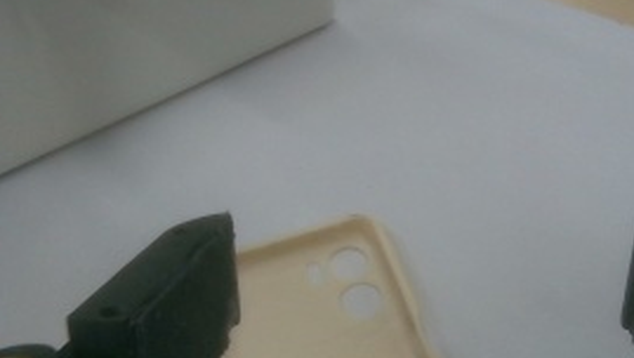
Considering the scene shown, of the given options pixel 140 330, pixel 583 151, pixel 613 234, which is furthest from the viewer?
pixel 583 151

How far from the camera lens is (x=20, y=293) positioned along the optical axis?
247mm

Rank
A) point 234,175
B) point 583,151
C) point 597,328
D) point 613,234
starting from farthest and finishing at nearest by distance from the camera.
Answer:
point 234,175 → point 583,151 → point 613,234 → point 597,328

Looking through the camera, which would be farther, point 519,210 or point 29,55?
point 29,55

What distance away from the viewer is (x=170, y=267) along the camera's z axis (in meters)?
0.080

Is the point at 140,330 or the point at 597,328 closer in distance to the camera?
the point at 140,330

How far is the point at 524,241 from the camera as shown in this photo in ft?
0.699

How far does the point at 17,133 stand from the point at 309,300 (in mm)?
197

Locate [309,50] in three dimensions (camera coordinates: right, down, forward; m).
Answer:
(-0.003, -0.088, 0.361)

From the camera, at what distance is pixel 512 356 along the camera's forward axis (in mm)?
178

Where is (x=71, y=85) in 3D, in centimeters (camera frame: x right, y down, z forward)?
(-13.4, -5.1, 30.4)

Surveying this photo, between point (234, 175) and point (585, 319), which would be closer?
point (585, 319)

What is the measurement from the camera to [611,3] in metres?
0.378

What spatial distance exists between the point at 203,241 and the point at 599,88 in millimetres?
269

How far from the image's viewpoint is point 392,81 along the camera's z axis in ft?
1.048

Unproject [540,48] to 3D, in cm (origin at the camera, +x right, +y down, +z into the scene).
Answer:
(14.3, -8.4, 31.7)

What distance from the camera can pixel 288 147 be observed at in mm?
290

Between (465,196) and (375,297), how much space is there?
0.229ft

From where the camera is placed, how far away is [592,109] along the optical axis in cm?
26.6

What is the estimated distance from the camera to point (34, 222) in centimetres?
28.0

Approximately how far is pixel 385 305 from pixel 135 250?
12.5 centimetres

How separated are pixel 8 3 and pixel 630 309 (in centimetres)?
29.3
